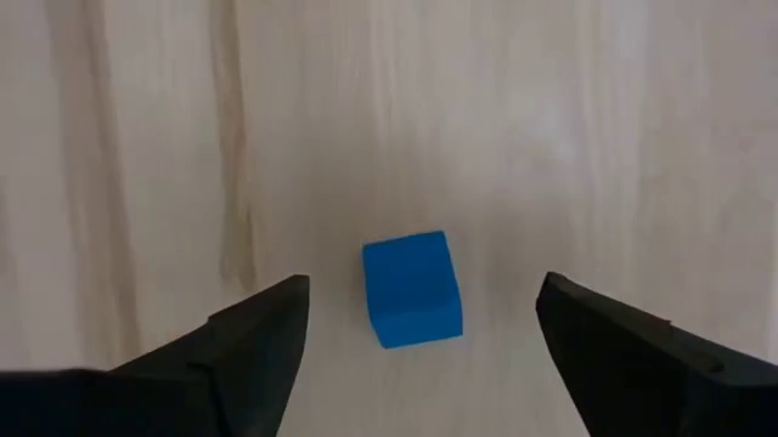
* **pre-approach TCP alignment for the small blue block:** left by 0.1 in; down by 0.4 in
* **forward gripper travel left to the small blue block:** 0.6 in
